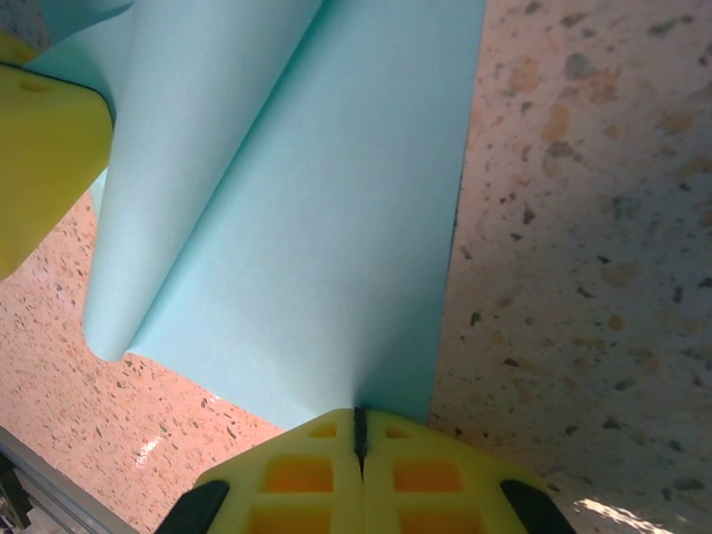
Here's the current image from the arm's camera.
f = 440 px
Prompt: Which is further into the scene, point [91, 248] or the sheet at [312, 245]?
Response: point [91, 248]

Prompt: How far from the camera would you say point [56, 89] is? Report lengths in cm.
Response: roughly 8.2 cm

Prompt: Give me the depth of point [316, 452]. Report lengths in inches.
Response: roughly 2.8 in

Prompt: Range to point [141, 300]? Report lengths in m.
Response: roughly 0.113 m

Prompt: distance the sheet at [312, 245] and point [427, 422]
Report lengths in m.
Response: roughly 0.041 m

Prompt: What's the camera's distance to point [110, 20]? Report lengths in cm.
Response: roughly 8.4 cm

